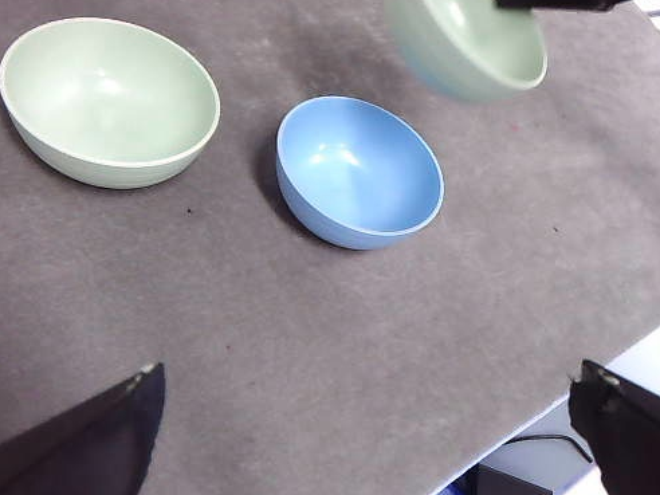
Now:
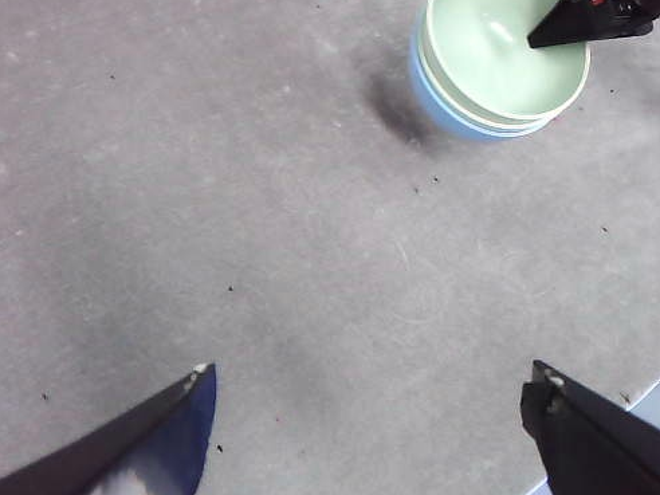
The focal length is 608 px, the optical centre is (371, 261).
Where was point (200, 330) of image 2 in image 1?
[152, 244]
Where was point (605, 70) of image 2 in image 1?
[557, 98]
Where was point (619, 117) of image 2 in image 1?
[569, 139]
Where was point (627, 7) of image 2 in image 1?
moved
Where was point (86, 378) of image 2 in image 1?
[13, 269]
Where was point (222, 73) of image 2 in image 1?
[201, 13]
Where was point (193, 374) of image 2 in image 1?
on the gripper
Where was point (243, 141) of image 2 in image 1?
[217, 78]
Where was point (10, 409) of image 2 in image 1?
out of view
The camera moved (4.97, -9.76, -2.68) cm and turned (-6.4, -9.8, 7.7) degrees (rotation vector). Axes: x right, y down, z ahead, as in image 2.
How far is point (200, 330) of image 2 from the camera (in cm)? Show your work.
Match in image 1: (152, 244)
Lens distortion: small
With the camera's turn undone = (152, 244) rotated by (6.4, 9.8, -7.7) degrees = (258, 200)
Disparity in y = 200 - 330 = -130 px
Pixels from centre = 200 - 261 = -61 px
Depth = (focal length * move down - pixels from centre * move ahead) / disparity = (608 * (-9.76) - (-61) * (-2.68)) / (-130) = (-5934.08 - 163.48) / (-130) = -6097.56 / (-130) = 46.9 cm
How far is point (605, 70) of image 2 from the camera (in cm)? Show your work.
Match in image 1: (557, 98)
Lens distortion: small
With the camera's turn undone = (557, 98) rotated by (6.4, 9.8, -7.7) degrees = (657, -26)
Disparity in y = -26 - 70 = -96 px
Pixels from centre = -26 - 261 = -287 px
Depth = (focal length * move down - pixels from centre * move ahead) / disparity = (608 * (-9.76) - (-287) * (-2.68)) / (-96) = (-5934.08 - 769.16) / (-96) = -6703.24 / (-96) = 69.8 cm
